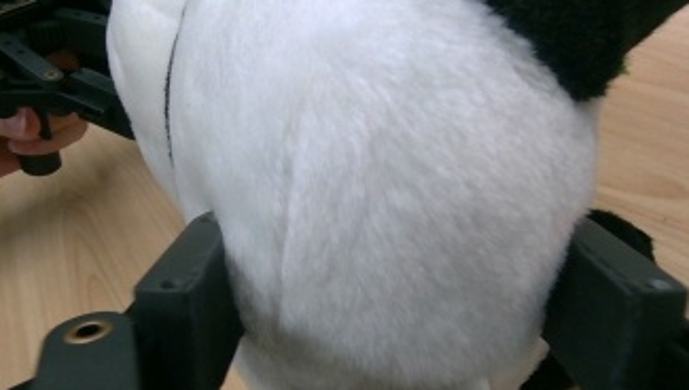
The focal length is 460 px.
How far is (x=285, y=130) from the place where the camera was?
0.277ft

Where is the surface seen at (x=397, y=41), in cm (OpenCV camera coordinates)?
(0.9, -2.6, 7.8)

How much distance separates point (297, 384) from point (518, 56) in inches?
2.77

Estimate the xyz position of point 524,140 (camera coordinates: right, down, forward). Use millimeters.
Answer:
(31, -9, 78)

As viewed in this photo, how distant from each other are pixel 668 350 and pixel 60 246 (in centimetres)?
34.2

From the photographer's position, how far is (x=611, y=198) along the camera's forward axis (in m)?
0.184

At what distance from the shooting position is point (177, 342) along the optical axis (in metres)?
0.067

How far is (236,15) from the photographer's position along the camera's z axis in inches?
3.68

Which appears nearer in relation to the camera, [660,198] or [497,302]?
[497,302]

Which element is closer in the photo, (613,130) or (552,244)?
(552,244)

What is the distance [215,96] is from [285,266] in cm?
3.8

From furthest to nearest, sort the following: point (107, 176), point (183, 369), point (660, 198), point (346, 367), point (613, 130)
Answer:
point (107, 176), point (613, 130), point (660, 198), point (346, 367), point (183, 369)

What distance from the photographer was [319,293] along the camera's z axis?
0.087 meters

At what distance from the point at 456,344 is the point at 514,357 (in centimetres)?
1.1

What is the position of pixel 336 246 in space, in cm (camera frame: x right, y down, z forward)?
(-0.1, 0.9, 8.4)

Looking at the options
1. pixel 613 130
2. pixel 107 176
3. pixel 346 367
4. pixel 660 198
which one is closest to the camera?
pixel 346 367

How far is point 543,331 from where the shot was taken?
0.084 m

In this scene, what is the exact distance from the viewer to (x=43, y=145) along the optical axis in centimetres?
28.3

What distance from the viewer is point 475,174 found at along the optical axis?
0.251 ft

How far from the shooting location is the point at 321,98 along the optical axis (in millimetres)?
81

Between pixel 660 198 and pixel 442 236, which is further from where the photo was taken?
pixel 660 198

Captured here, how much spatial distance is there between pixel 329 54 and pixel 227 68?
0.081 ft
